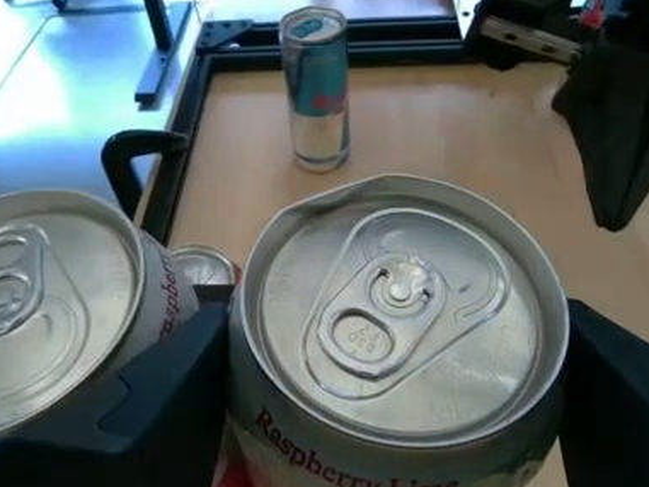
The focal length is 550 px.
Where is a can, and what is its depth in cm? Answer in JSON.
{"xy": [401, 334], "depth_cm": 8.8}
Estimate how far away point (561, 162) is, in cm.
49.2
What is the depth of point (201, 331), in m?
0.090
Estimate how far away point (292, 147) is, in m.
0.533
